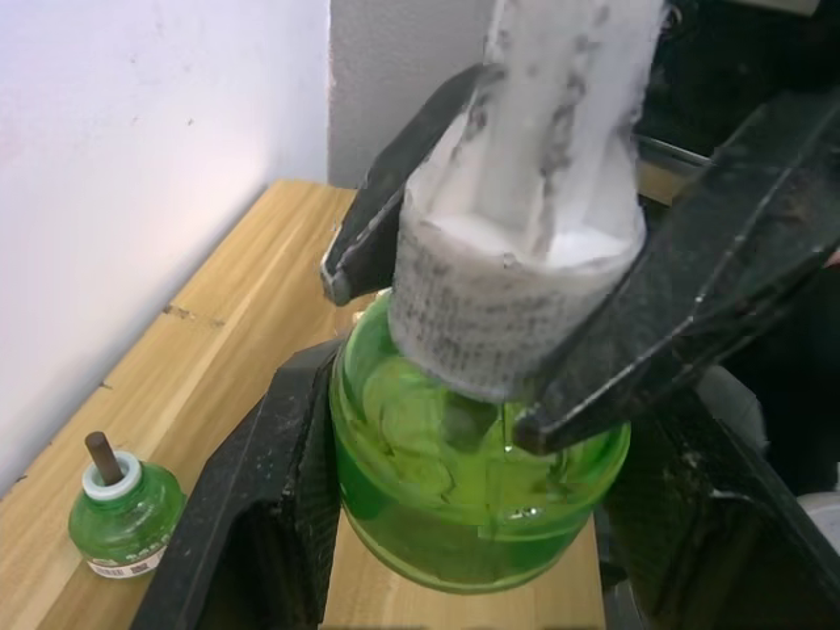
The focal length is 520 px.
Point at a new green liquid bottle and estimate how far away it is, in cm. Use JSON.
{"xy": [473, 487], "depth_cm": 6.3}
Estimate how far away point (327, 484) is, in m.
0.07
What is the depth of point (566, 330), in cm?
5.8
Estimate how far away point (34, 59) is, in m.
0.25
